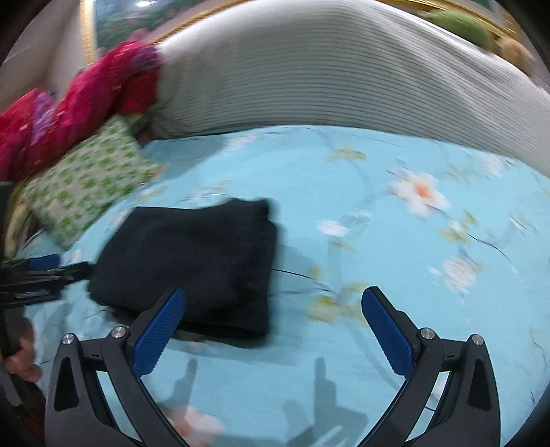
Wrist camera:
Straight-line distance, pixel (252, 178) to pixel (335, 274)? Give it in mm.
They're about 210 mm apart.
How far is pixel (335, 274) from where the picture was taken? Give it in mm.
Pixel (335, 274) sits about 209 mm away.
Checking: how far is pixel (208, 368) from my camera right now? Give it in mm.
I'd say 154 mm.
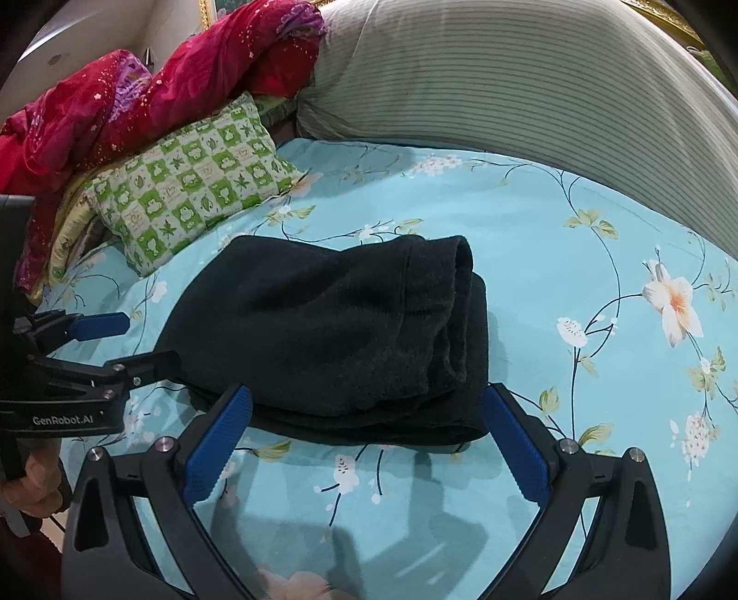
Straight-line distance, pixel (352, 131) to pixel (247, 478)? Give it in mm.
They're about 549 mm apart.
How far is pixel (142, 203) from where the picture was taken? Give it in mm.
Pixel (142, 203) sits about 296 mm away.
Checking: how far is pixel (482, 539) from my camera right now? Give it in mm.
I'd say 110 mm.
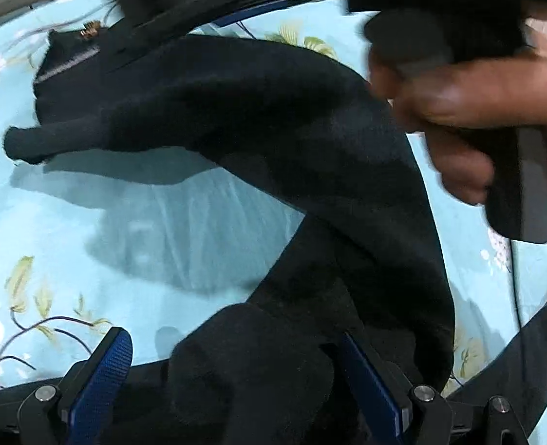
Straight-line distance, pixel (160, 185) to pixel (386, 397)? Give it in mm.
They're about 150 mm apart.
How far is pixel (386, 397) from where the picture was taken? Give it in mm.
Pixel (386, 397) sits about 71 mm away.
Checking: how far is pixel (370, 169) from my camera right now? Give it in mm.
I'd say 179 mm.
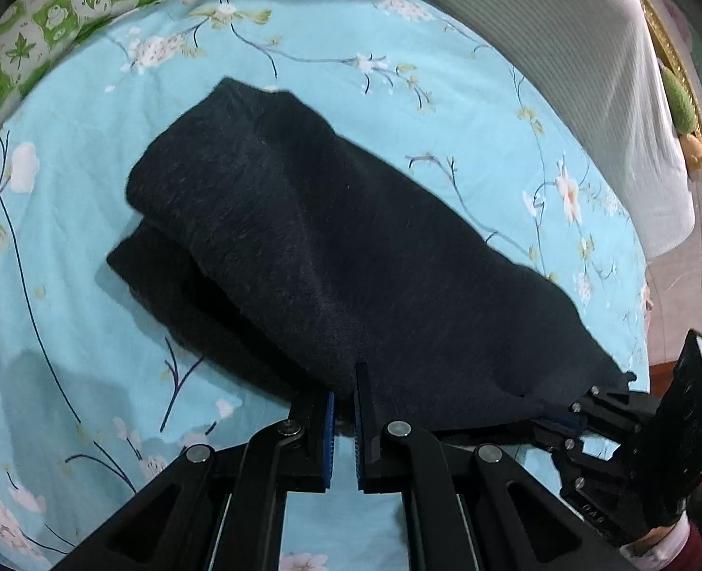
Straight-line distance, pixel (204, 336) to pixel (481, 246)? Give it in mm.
They're about 222 mm apart.
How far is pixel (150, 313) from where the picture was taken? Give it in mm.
Pixel (150, 313) sits about 134 mm away.
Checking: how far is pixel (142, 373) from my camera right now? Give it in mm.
I'd say 126 mm.
